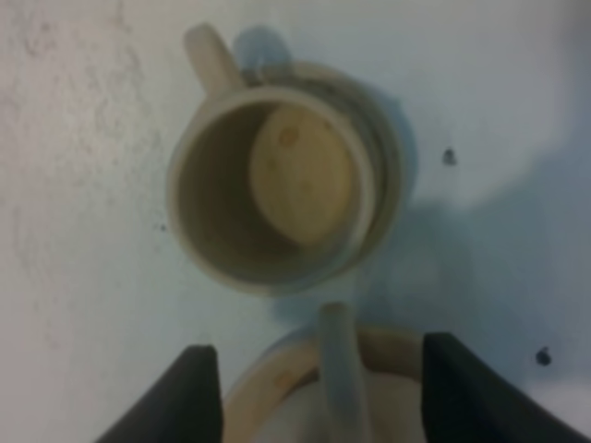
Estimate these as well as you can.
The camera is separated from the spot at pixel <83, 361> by 0.199 m.
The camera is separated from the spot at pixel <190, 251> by 0.150 m.
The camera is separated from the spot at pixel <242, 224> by 0.175 m.
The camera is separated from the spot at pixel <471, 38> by 0.179 m.
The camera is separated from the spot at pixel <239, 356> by 0.199 m.
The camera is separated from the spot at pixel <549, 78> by 0.181 m.
